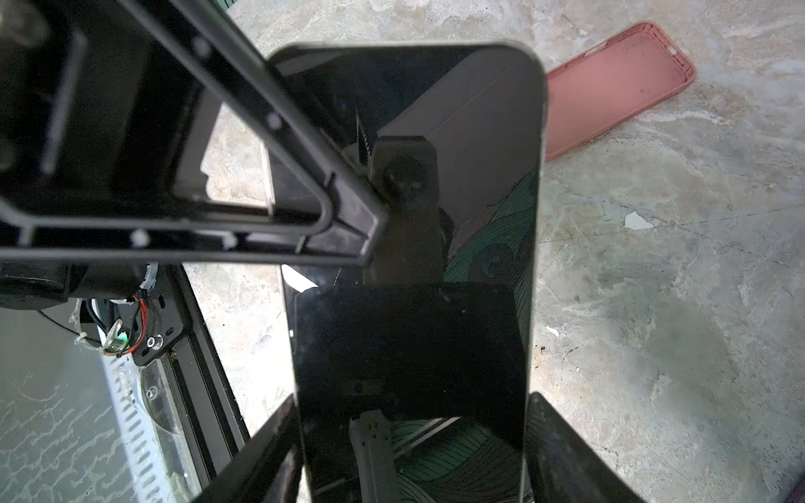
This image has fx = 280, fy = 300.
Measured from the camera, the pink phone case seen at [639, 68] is 26.4cm away.
